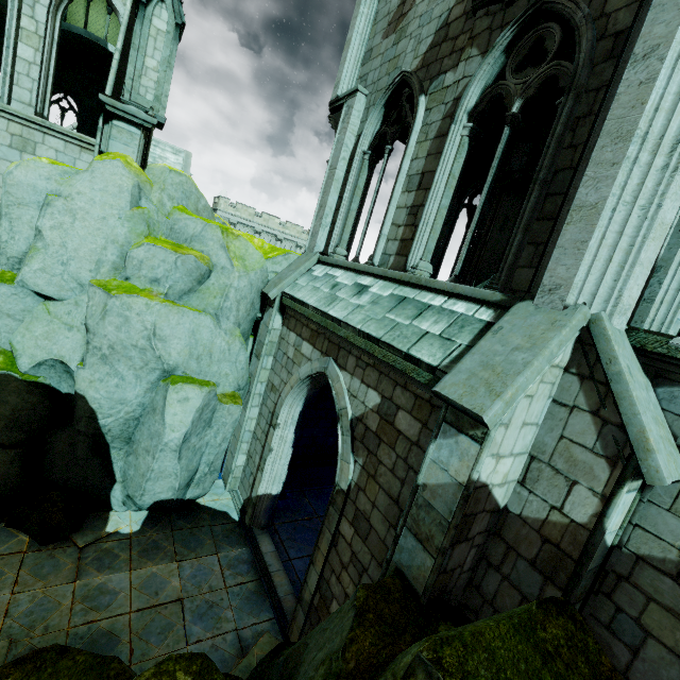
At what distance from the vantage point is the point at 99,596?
658 cm

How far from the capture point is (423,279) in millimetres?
6035

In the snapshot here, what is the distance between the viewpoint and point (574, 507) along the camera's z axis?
385 cm

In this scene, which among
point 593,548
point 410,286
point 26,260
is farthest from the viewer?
point 26,260

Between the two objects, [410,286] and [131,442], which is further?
[131,442]

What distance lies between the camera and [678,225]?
5.20 meters

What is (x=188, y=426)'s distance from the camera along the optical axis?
748 cm

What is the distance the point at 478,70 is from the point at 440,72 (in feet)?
4.07

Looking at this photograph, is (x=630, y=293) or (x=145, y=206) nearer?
(x=630, y=293)

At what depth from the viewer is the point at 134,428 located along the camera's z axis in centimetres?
805

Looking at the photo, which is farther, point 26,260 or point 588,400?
point 26,260

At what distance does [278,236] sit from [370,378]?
1757 inches

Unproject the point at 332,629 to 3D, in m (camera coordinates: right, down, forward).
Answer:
(-0.09, 3.21, 3.77)

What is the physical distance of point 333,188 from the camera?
9.27 metres

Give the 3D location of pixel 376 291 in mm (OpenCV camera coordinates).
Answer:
(733, -966, 6797)

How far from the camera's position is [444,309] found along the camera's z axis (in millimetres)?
5402

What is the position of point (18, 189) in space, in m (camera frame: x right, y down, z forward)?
(-7.22, -3.38, 7.63)

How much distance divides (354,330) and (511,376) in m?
3.08

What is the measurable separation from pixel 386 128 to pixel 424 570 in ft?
29.1

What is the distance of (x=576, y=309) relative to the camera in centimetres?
389

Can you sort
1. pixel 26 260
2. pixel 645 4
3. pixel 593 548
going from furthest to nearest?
pixel 26 260
pixel 645 4
pixel 593 548

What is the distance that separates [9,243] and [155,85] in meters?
5.17

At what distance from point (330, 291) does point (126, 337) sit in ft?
14.8
